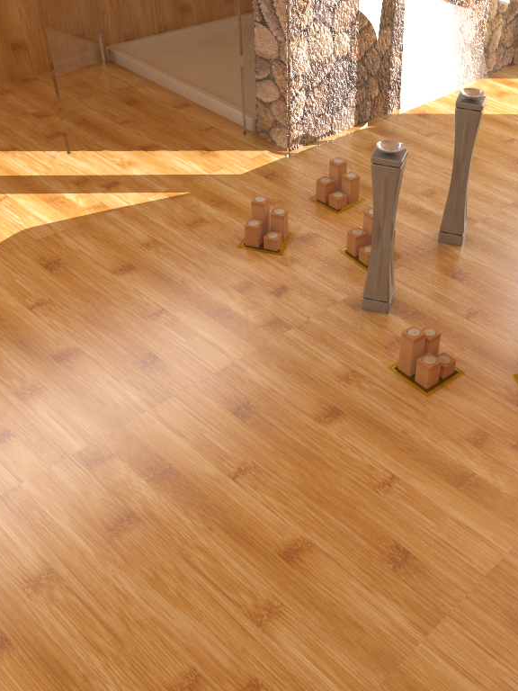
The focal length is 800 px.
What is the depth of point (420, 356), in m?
1.925
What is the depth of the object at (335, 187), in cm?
265.0
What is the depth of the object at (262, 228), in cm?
242.4
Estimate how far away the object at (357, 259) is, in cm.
240.1
